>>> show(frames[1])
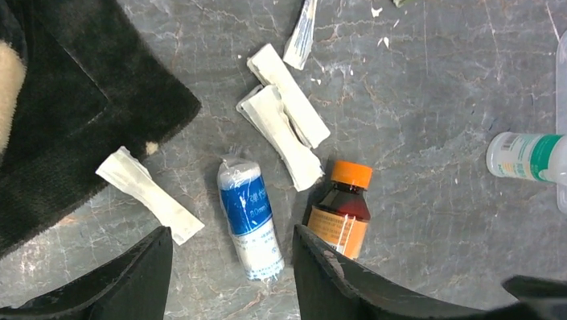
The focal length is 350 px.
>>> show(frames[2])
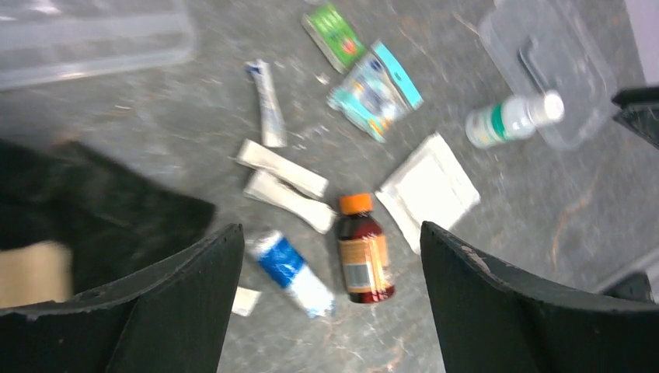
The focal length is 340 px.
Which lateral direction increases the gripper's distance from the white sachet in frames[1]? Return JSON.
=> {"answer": "right"}
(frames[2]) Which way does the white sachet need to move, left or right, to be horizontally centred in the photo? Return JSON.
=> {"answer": "left"}
